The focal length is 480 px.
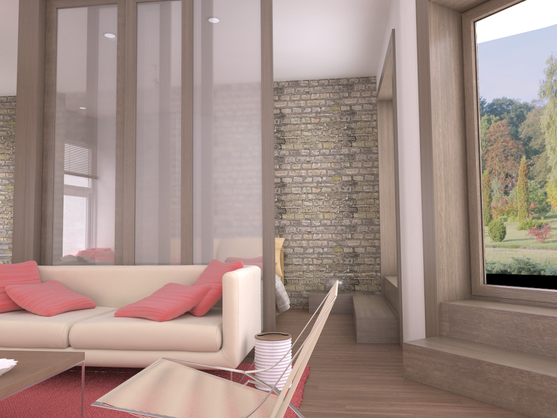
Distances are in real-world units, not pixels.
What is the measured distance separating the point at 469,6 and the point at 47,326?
3849mm

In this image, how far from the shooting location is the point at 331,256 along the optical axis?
6.72m

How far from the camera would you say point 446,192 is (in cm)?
366

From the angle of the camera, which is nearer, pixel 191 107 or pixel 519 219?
pixel 519 219

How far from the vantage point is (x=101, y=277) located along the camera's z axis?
3.89 m

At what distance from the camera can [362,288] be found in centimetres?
663

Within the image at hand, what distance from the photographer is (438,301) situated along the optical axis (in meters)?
3.54

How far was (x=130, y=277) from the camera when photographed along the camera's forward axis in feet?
12.7

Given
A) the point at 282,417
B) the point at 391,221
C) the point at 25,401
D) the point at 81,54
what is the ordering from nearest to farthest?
the point at 282,417, the point at 25,401, the point at 81,54, the point at 391,221

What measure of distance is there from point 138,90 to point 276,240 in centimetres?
306

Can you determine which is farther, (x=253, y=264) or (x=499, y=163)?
(x=253, y=264)

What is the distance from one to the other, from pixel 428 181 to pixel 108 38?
3096 mm

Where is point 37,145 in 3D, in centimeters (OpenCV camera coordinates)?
(-216, -57, 433)

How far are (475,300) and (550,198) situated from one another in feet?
2.99

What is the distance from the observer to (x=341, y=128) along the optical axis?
22.4ft

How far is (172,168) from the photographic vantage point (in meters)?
4.19

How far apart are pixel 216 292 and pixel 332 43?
3.58 meters

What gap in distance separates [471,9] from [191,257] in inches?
119

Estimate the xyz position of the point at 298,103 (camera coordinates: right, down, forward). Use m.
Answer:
(0.28, -1.52, 6.92)

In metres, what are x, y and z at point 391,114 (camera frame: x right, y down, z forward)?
(1.47, -1.23, 6.30)

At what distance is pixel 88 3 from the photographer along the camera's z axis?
4431mm

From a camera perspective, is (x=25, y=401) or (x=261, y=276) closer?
(x=25, y=401)

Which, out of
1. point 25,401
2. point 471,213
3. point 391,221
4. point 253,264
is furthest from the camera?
point 391,221
